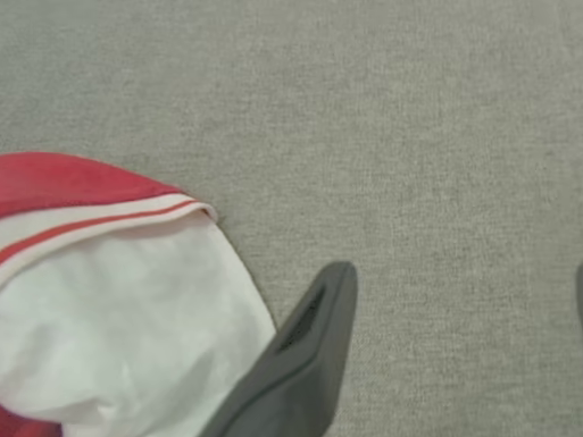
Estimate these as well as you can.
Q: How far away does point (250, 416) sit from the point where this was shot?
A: The estimated depth of point (250, 416) from the camera is 3.1in.
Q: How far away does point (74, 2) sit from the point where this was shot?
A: The estimated depth of point (74, 2) from the camera is 15.3in.
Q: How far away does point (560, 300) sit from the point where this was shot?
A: The estimated depth of point (560, 300) from the camera is 7.0in.
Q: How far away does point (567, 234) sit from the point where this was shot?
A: The estimated depth of point (567, 234) from the camera is 7.5in.
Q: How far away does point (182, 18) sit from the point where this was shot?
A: The estimated depth of point (182, 18) from the camera is 13.5in.
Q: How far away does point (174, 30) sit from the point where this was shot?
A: The estimated depth of point (174, 30) from the camera is 13.2in.
